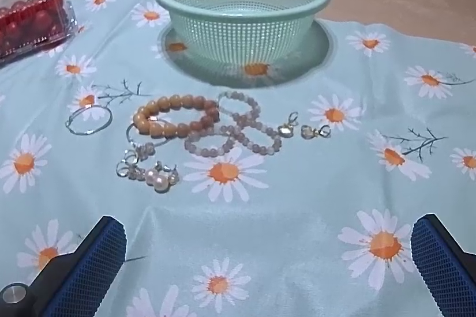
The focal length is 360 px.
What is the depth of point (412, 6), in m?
0.570
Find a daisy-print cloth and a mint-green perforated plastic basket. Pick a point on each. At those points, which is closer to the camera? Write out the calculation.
Daisy-print cloth: at (269, 306), depth ~ 20.2 cm
Mint-green perforated plastic basket: at (247, 2), depth ~ 50.2 cm
Depths: 20.2 < 50.2
Closer to the camera: daisy-print cloth
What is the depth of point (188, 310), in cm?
19.9
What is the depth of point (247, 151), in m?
0.297
